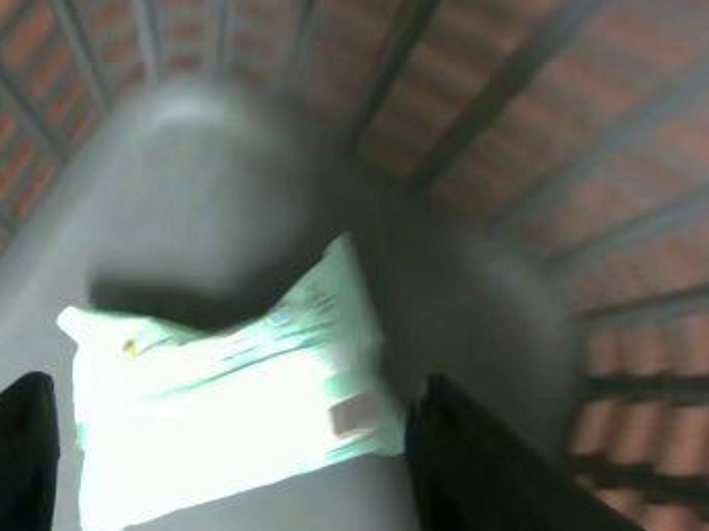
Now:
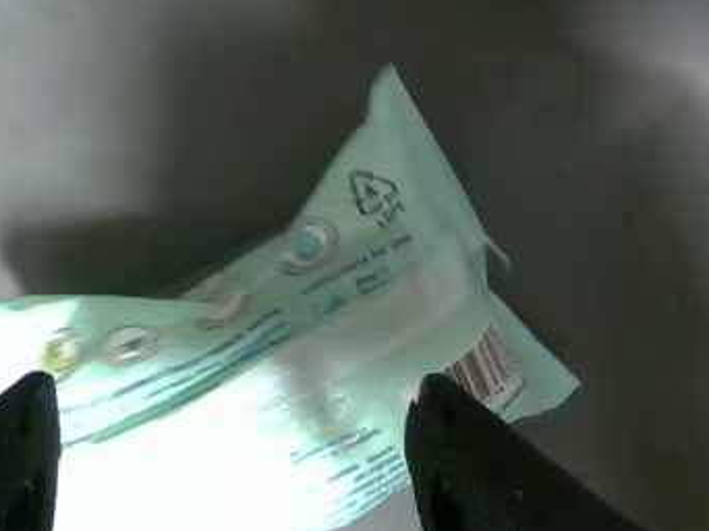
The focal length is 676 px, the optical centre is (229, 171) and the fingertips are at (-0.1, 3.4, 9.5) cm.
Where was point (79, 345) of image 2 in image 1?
[145, 344]
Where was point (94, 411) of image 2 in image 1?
[147, 381]
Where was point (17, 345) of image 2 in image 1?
[110, 338]
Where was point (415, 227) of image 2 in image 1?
[338, 320]
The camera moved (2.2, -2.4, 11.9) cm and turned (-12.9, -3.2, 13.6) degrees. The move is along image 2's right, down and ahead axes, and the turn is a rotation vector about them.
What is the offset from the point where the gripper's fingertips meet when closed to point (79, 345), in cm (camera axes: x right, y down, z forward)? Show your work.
Match in image 1: (145, 344)
Lens distortion: small
Corrected for the turn = (145, 344) rotated by (12.9, 3.2, -13.6) degrees = (209, 199)
Parallax in y = 199 - 345 = -146 px
Pixels from centre = 199 - 171 = 28 px
Depth = (focal length * move down - pixels from centre * move ahead) / parallax = (676 * (-2.4) - 28 * 11.9) / (-146) = (-1622.4 - 333.2) / (-146) = -1955.6 / (-146) = 13.4 cm
Right of the camera = (x - centre x) * depth / focal length = (79 - 229) * 13.4 / 676 = -3.0 cm
Down from the camera = (y - centre y) * depth / focal length = (345 - 171) * 13.4 / 676 = 3.4 cm
Offset = (right, down, depth) - fingertips = (-3.0, 3.4, 13.4) - (-0.1, 3.4, 9.5) = (-2.9, 0.0, 3.9) cm
Is that point where the fingertips would close? no
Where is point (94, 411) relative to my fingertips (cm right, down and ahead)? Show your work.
Match in image 1: (147, 381)
Lens distortion: small
Corrected for the turn = (147, 381) rotated by (12.9, 3.2, -13.6) degrees = (219, 232)
Parallax in y = 232 - 411 = -179 px
Pixels from centre = 232 - 171 = 61 px
Depth = (focal length * move down - pixels from centre * move ahead) / parallax = (676 * (-2.4) - 61 * 11.9) / (-179) = (-1622.4 - 725.9) / (-179) = -2348.3 / (-179) = 13.1 cm
Right of the camera = (x - centre x) * depth / focal length = (94 - 229) * 13.1 / 676 = -2.6 cm
Down from the camera = (y - centre y) * depth / focal length = (411 - 171) * 13.1 / 676 = 4.7 cm
Offset = (right, down, depth) - fingertips = (-2.6, 4.7, 13.1) - (-0.1, 3.4, 9.5) = (-2.5, 1.3, 3.6) cm
Is that point where the fingertips would close? no
